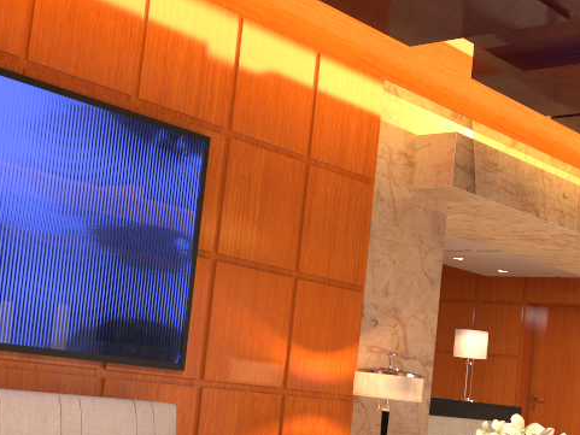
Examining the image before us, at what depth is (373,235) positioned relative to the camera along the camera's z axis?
26.5ft

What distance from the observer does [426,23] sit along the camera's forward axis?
6.35m

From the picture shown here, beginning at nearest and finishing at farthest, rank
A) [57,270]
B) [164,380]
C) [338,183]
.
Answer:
[57,270], [164,380], [338,183]

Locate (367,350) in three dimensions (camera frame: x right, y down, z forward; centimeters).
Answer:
(57, 99, 799)

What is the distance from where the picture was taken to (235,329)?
6848mm

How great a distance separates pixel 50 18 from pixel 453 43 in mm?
4140

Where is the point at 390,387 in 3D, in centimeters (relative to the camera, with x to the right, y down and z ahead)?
(64, 109, 688)

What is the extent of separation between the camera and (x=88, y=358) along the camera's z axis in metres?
5.85

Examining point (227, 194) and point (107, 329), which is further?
point (227, 194)

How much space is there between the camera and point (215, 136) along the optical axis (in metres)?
6.75

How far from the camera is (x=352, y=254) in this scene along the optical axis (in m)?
7.80

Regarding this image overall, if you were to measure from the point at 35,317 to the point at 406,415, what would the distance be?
3.71 metres

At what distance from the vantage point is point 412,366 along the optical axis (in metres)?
8.44

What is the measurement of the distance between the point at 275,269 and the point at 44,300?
1.97 m

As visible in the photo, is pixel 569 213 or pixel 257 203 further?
pixel 569 213

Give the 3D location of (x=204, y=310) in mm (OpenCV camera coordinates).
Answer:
(-535, 580, 6637)

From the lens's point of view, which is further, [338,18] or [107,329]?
[338,18]

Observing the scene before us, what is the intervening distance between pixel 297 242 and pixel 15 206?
93.8 inches

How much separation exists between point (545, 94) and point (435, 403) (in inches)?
188

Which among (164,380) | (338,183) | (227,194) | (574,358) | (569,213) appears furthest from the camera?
(574,358)

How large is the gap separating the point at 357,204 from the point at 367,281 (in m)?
0.60

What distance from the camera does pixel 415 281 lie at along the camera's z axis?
8.48 m

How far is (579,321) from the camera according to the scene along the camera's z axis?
15784 mm
